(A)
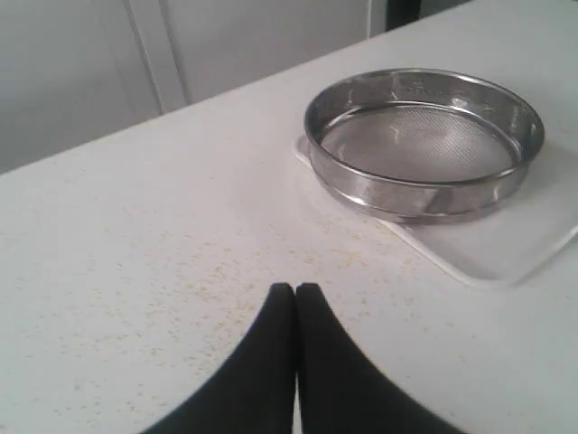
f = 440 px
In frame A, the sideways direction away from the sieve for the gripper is left.
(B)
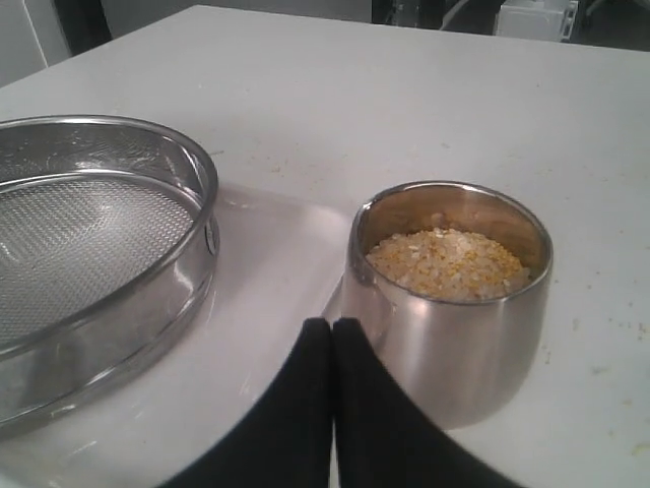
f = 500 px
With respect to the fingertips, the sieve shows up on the left side of the frame.
